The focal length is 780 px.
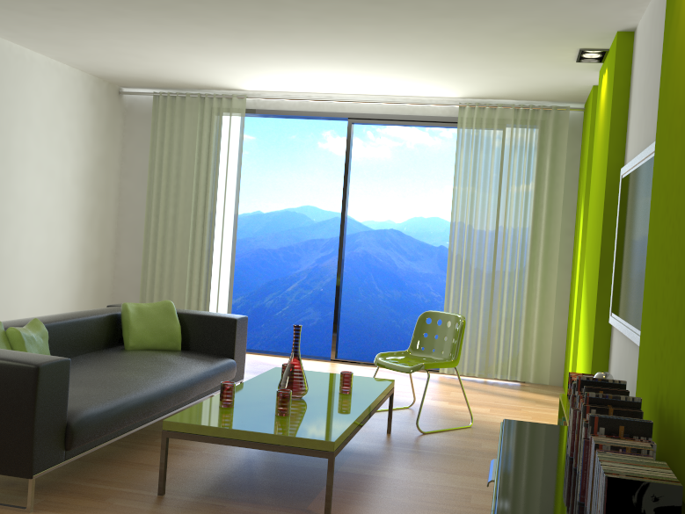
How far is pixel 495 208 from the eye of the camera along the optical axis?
286 inches

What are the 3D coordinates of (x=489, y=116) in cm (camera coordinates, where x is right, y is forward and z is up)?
(138, 727, 132)

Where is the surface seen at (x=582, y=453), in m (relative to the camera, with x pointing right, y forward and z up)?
(0.63, 2.05, -0.52)

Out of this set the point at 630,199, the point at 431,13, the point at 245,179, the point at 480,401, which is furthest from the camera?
the point at 245,179

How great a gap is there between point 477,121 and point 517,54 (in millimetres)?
1753

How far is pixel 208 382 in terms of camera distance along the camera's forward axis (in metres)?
4.97

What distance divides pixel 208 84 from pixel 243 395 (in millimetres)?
4231

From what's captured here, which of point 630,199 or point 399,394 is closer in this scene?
point 630,199

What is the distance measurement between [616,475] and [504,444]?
995mm

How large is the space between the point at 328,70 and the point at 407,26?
161cm

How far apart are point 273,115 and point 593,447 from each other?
6.42m

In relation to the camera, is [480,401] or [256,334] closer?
[480,401]

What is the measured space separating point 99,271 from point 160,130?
1.56 m

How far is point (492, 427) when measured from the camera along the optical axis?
5.40 meters

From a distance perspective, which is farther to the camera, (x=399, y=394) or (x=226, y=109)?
(x=226, y=109)

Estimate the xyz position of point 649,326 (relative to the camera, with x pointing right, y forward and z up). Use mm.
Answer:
(1138, 2868, -257)

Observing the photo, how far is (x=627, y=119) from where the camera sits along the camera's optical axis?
15.6ft

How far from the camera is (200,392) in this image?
16.0 ft

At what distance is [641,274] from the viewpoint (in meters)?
3.59

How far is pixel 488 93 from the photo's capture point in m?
7.00

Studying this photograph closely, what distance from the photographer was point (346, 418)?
386cm

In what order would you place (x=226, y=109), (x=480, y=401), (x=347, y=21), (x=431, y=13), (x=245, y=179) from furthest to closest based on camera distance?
(x=245, y=179), (x=226, y=109), (x=480, y=401), (x=347, y=21), (x=431, y=13)

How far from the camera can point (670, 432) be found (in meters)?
2.36
